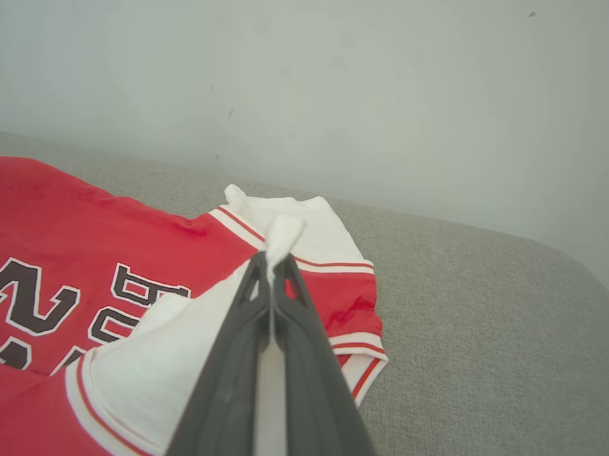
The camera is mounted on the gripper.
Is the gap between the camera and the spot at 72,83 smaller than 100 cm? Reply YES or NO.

YES

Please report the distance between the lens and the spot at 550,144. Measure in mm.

459 mm

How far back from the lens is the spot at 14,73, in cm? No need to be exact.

55 cm

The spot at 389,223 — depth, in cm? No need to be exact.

33 cm

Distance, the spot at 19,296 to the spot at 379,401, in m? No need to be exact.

0.25 m

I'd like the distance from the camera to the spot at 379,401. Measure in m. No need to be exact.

0.18 m

